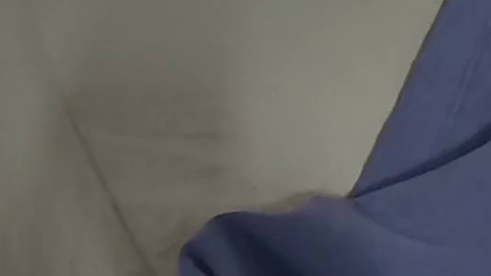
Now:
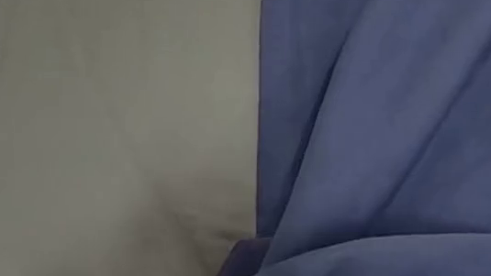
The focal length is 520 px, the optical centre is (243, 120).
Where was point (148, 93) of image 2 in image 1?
[102, 68]
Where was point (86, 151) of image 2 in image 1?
[9, 166]
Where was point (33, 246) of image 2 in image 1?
out of view
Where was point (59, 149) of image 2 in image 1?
out of view
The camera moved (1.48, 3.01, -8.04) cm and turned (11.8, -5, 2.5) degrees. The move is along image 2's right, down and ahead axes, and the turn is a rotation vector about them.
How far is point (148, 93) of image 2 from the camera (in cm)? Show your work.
Same point in image 1: (102, 68)
Lens distortion: small
Without the rotation = (102, 68) rotated by (-11.8, 5, -2.5) degrees = (150, 181)
Disparity in y = 181 - 93 = 88 px
Pixels from centre = 181 - 120 = 61 px
Depth = (focal length * move down - pixels from centre * move ahead) / disparity = (520 * 3.01 - 61 * (-8.04)) / 88 = (1565.2 - (-490.44)) / 88 = 2055.64 / 88 = 23.4 cm
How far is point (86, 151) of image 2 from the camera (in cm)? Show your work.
Same point in image 1: (9, 166)
Lens distortion: too large to triangulate
Depth ≈ 21.5 cm
